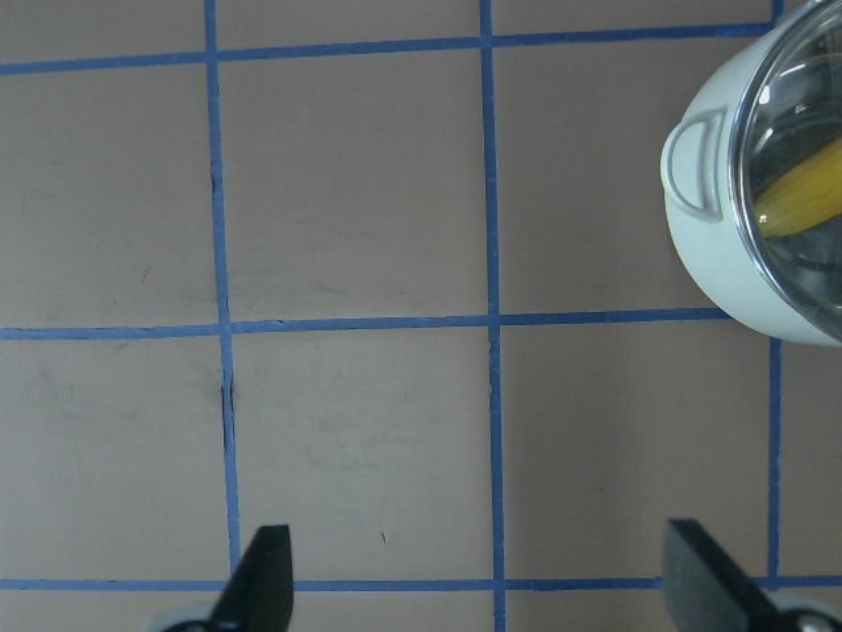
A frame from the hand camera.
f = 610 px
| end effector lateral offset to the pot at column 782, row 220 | right 24 centimeters |
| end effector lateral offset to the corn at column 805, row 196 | right 26 centimeters |
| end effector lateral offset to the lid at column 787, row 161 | right 27 centimeters |
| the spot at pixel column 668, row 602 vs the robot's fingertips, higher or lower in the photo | lower |
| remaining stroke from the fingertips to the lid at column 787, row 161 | 33 centimeters |
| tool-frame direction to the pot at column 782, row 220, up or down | up |
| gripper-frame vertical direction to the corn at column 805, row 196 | up |
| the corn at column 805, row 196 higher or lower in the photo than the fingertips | higher |
